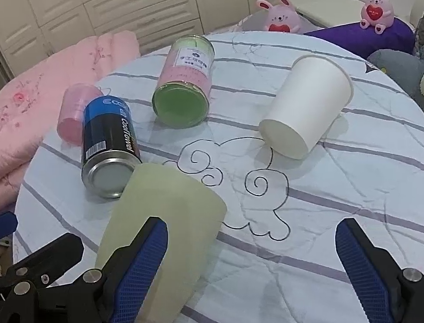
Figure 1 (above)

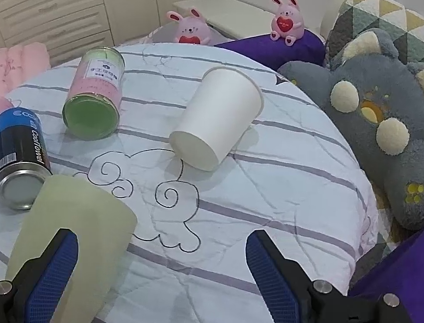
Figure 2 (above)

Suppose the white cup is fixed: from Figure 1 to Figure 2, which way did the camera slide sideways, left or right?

right

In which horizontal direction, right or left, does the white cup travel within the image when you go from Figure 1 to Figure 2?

left

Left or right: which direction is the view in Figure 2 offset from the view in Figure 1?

right

